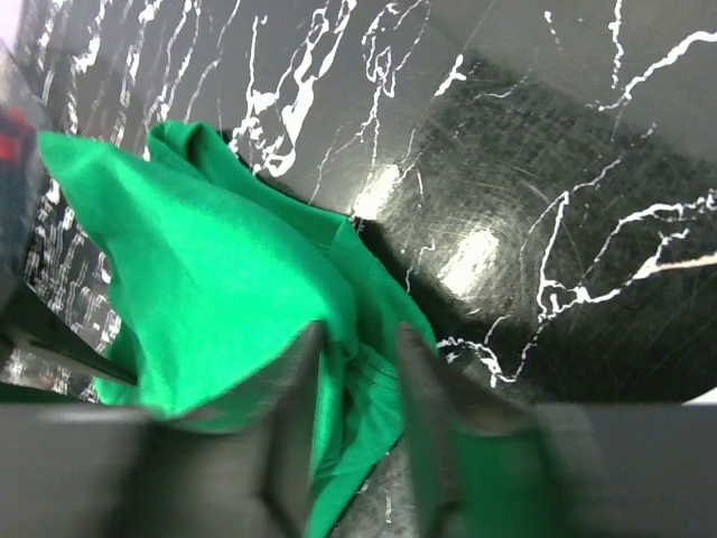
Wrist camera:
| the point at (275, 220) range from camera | 18 cm |
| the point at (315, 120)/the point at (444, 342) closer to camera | The point at (444, 342) |
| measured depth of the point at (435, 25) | 17 cm |
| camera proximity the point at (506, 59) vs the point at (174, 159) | The point at (506, 59) |
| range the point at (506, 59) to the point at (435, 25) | 4 cm |
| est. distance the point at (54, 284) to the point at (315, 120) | 39 cm |
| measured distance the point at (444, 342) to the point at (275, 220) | 8 cm |
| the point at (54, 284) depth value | 45 cm |
